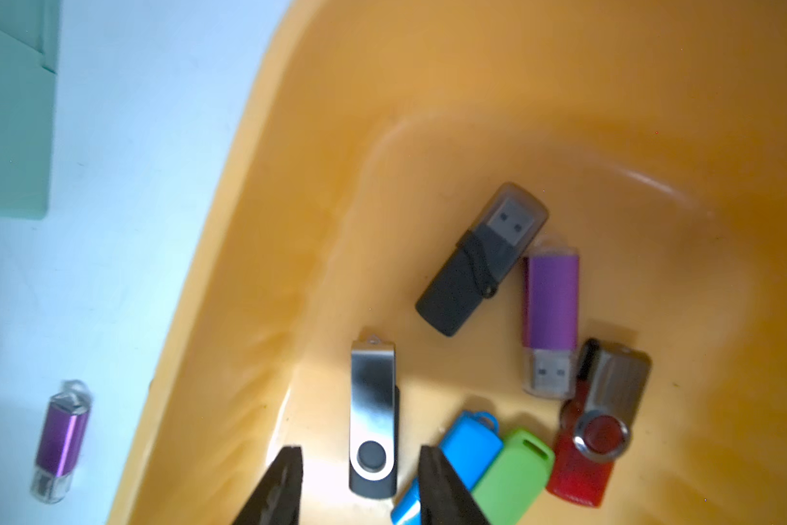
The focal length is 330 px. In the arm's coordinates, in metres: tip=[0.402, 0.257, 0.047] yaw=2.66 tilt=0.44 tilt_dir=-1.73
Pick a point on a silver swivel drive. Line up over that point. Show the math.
Silver swivel drive: at (373, 393)
Going straight down, the gripper lands at: (364, 417)
Error right in the image: about 0.003 m
Error up in the image: about 0.009 m
Image right, in the arm's axes = (cos(yaw), sin(yaw)) = (cos(2.66), sin(2.66)) = (-0.886, 0.463)
Image up, in the arm's axes = (-sin(yaw), cos(yaw)) = (-0.463, -0.886)
Move = error right * image right + error up * image up = 0.003 * (-0.886, 0.463) + 0.009 * (-0.463, -0.886) = (-0.007, -0.007) m
Goal = tip + move = (0.402, 0.257) + (-0.007, -0.007) = (0.395, 0.250) m
Distance to move = sqrt((-0.007)^2 + (-0.007)^2) = 0.010 m
Already lined up (within 0.02 m)? 0.010 < 0.02, so yes
